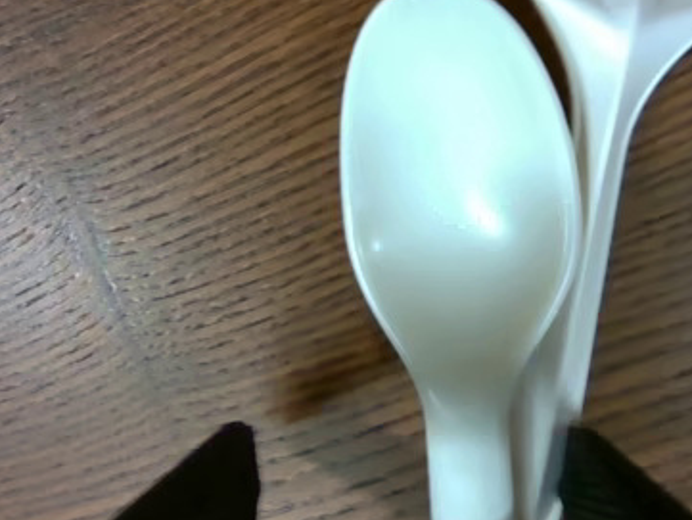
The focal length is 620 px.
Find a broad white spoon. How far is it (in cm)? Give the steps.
Position in the image: (459, 164)
Edge pixels: (363, 287), (574, 265)
Size in the image = √((574 − 363)² + (287 − 265)²) = 212 px
Actual size ≈ 3.1 cm
Distance from the camera = focal length × actual size / size in the image = 620 × 3.1 / 212 = 9.1 cm
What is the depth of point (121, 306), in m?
0.102
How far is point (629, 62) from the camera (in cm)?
8.4
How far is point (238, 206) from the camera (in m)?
0.097
